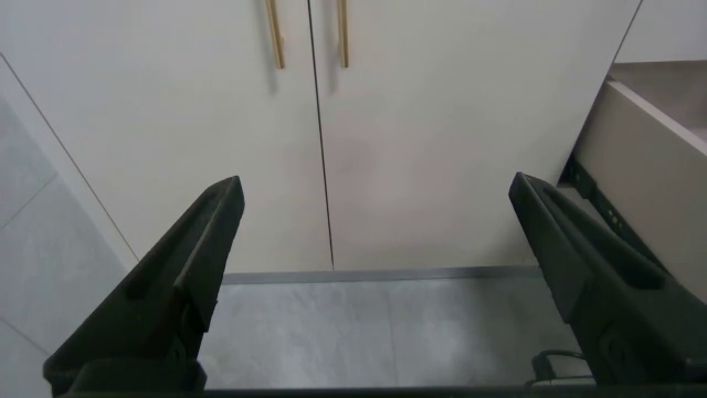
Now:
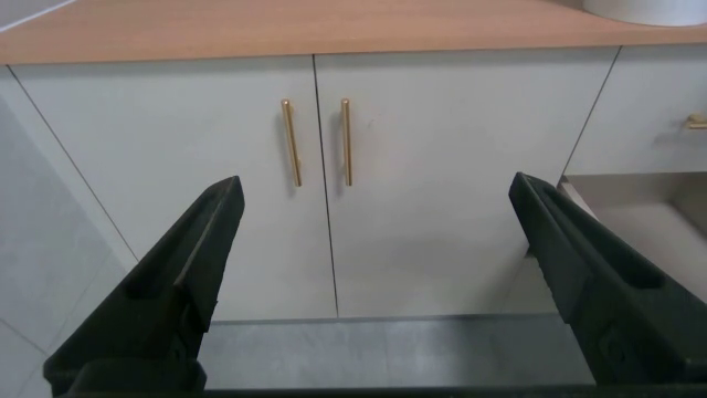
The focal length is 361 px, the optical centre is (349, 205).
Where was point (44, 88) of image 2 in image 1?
out of view
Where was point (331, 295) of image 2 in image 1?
[326, 239]
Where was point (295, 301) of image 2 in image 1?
[283, 247]
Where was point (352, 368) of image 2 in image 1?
[351, 330]
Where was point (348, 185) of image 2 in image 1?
[344, 67]
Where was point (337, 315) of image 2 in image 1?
[333, 268]
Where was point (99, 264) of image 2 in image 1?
[41, 187]
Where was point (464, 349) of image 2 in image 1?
[479, 309]
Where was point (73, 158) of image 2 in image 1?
out of view
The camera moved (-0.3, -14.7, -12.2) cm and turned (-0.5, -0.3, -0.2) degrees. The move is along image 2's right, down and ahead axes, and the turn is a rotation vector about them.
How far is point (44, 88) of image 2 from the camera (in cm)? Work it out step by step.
In image 1: out of view, so can't triangulate
Depth by eye: about 48.5 cm
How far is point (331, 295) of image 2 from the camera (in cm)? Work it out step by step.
In image 1: (326, 239)
Lens distortion: small
With the camera's turn undone = (326, 239) rotated by (0.5, 0.3, 0.2) degrees = (328, 236)
Parallax in y = 236 - 295 = -59 px
Pixels from centre = 236 - 205 = 31 px
Depth = (focal length * move down - pixels from centre * move ahead) / parallax = (361 * (-14.7) - 31 * (-12.2)) / (-59) = (-5306.7 - (-378.2)) / (-59) = -4928.5 / (-59) = 83.5 cm
